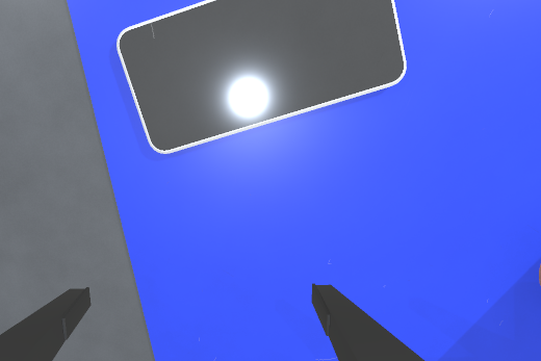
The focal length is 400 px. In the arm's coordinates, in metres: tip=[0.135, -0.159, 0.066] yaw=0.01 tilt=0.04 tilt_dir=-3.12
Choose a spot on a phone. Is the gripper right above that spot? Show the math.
Phone: pixel (265, 51)
Where the gripper would land: (221, 210)
Error right in the picture ≈ 0.027 m
Error up in the picture ≈ 0.090 m
Picture right, in the arm's axes = (cos(yaw), sin(yaw)) = (cos(0.01), sin(0.01)) = (1.000, 0.010)
Picture up, in the arm's axes = (-sin(yaw), cos(yaw)) = (-0.010, 1.000)
Move = error right · picture right + error up · picture up = 0.027 · (1.000, 0.010) + 0.090 · (-0.010, 1.000) = (0.026, 0.090) m
Target = tip + move = (0.135, -0.159) + (0.026, 0.090) = (0.161, -0.069) m
Distance to move = √(0.026² + 0.090²) = 0.094 m
Lined up (within 0.02 m)? 0.094 ≥ 0.02, so no
